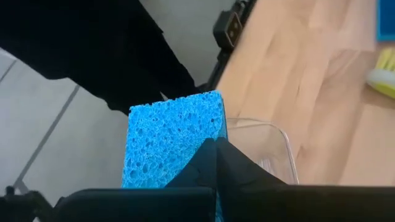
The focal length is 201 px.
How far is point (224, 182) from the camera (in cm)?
8.0
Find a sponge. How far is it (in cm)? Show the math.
Location: (169, 142)
Opposite edges: (126, 151), (225, 131)
Apparent size = sqrt((225 - 126)^2 + (151 - 131)^2) = 101 px
Physical size: about 6.1 cm
Depth = focal length * physical size / apparent size = 201 * 6.1 / 101 = 12.1 cm
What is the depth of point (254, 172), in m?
0.07
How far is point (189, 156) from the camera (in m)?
0.11
